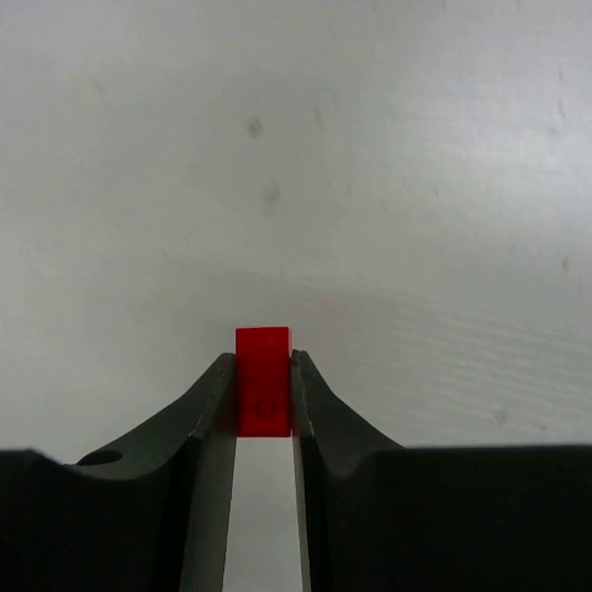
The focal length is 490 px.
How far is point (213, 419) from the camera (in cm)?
9.3
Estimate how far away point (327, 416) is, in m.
0.093
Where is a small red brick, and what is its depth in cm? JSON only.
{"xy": [263, 380], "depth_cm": 14.0}
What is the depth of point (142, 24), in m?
0.193
